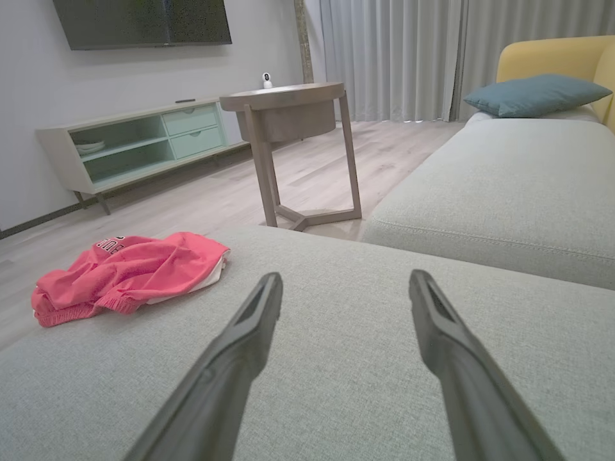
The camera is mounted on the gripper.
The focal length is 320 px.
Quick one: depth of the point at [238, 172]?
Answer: approximately 2.50 metres
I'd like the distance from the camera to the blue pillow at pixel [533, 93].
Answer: approximately 1.32 metres
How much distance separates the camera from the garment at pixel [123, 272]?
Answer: approximately 0.43 metres
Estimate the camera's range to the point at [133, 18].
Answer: approximately 2.17 metres
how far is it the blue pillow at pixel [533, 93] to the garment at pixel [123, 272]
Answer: approximately 1.66 metres
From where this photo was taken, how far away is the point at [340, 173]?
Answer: approximately 2.14 metres
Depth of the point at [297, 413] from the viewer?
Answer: approximately 0.24 metres
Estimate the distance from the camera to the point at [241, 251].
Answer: approximately 0.52 metres
